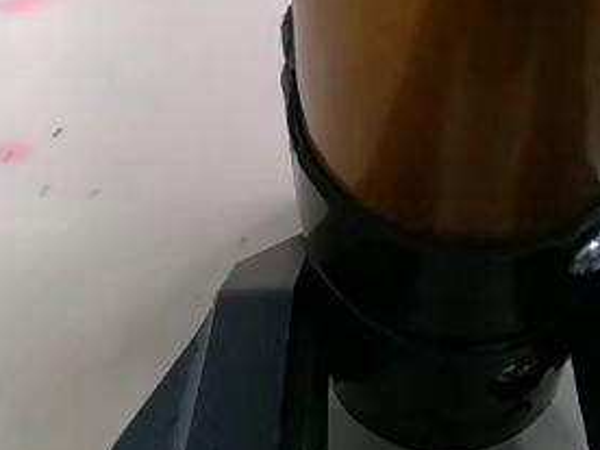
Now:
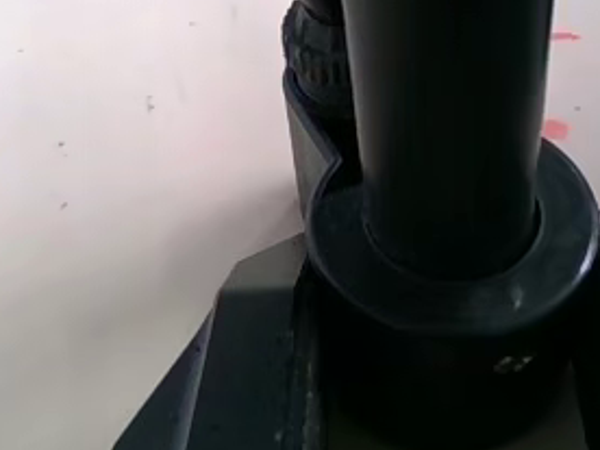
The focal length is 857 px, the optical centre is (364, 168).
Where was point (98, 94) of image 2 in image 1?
out of view
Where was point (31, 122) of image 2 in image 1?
out of view
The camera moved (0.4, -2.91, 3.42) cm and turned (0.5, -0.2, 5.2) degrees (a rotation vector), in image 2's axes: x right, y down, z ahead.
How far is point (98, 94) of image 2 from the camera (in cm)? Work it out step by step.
Same point in image 1: out of view, so can't triangulate
Estimated depth ≈ 12.2 cm
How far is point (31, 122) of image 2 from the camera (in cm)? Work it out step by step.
Same point in image 1: out of view, so can't triangulate
Estimated depth ≈ 11.8 cm
